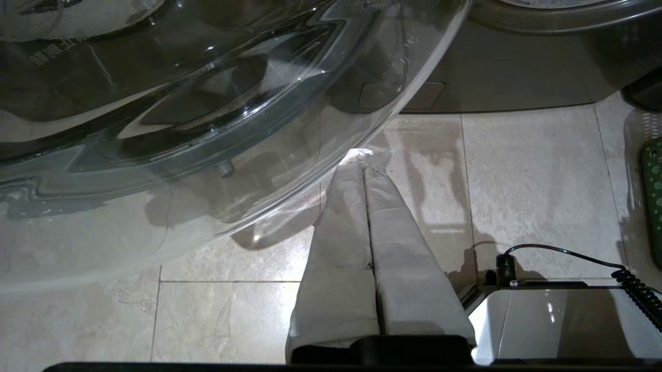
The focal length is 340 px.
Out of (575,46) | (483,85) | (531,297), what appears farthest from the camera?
(483,85)

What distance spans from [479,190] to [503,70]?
0.275m

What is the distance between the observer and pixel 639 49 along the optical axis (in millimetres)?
600

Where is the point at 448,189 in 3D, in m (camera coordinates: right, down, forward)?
(0.281, 0.003, 0.784)

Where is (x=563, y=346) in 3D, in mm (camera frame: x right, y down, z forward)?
(330, 222, 460)

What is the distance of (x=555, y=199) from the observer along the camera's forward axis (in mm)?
774

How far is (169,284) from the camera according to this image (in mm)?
748

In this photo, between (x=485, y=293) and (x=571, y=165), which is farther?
(x=571, y=165)

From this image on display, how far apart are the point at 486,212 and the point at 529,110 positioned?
29.2 cm

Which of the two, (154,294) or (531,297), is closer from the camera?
(531,297)

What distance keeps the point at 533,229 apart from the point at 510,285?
325 millimetres

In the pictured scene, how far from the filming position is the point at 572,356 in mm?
456

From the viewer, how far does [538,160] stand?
798 mm

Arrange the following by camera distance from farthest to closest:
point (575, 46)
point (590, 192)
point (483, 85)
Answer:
1. point (590, 192)
2. point (483, 85)
3. point (575, 46)

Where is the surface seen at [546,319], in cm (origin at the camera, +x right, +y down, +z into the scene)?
(31.1, 18.6, 46.9)

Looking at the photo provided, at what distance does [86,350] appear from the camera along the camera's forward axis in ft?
2.354

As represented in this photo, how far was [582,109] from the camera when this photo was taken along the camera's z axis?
2.725ft

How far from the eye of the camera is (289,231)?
2.523 ft

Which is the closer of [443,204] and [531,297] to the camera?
[531,297]

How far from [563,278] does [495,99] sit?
426 millimetres

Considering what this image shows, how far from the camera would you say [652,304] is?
45.3 centimetres

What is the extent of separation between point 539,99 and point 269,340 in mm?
816

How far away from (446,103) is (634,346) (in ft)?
1.775
